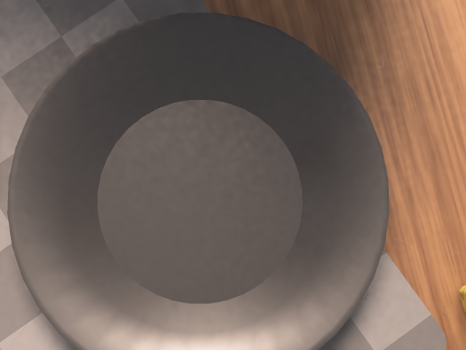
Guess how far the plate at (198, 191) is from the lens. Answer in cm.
34.4 centimeters
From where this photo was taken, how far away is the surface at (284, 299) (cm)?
33.2 centimeters
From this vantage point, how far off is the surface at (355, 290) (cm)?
32.3 centimeters
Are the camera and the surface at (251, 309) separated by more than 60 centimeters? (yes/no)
No
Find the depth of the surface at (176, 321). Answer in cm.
33.2 centimeters
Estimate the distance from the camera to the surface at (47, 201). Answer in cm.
33.3 centimeters
